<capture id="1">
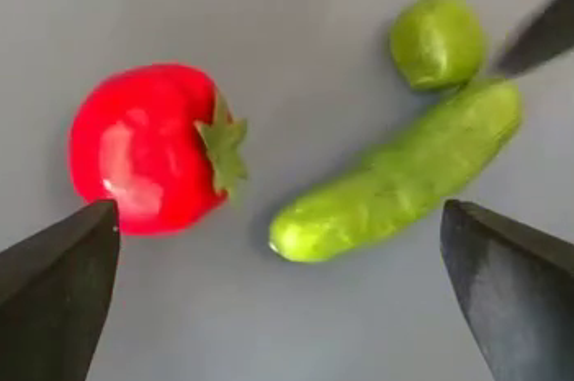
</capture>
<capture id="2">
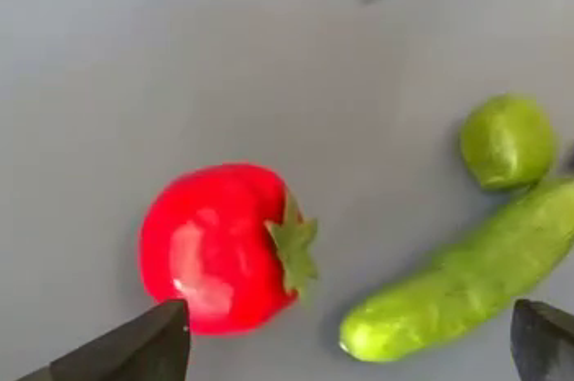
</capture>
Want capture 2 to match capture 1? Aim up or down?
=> down
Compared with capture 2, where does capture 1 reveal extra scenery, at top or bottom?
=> bottom
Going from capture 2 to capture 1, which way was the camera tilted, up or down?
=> down
